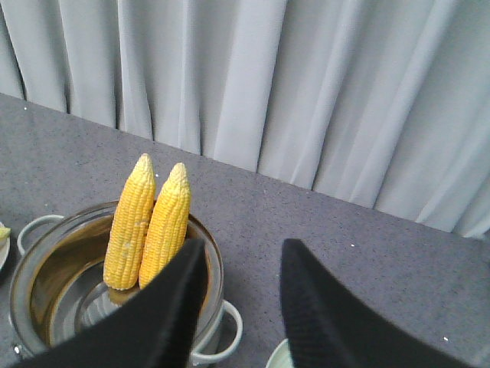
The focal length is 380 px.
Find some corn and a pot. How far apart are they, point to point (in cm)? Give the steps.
Corn: pixel (133, 210), depth ≈ 48.1 cm
Pot: pixel (60, 295), depth ≈ 47.9 cm
Difference in the image plane ≈ 13.9 cm
Depth difference = 48.1 - 47.9 = 0.2 cm
Total distance = sqrt(difference in the image plane^2 + depth difference^2) = sqrt(13.9^2 + 0.2^2) = 13.9 cm
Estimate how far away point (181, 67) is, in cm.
72.4
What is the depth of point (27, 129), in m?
0.823
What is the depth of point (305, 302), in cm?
8.3
